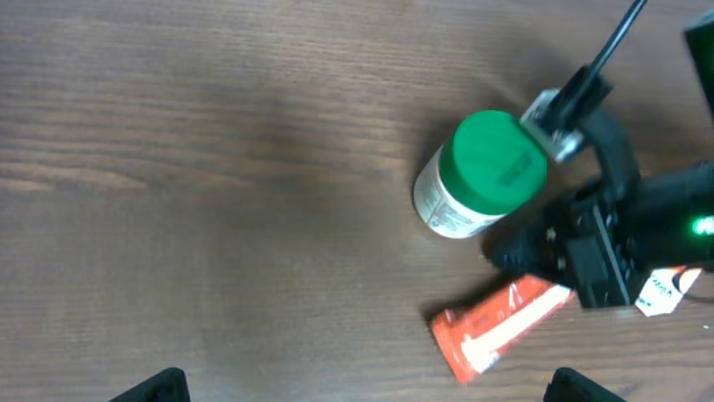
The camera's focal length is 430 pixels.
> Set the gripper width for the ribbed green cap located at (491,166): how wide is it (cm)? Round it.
6cm
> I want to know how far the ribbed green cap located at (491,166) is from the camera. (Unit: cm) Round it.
27cm
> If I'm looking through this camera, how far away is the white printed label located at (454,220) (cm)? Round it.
31cm
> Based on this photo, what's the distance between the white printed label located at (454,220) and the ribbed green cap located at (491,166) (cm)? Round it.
5cm
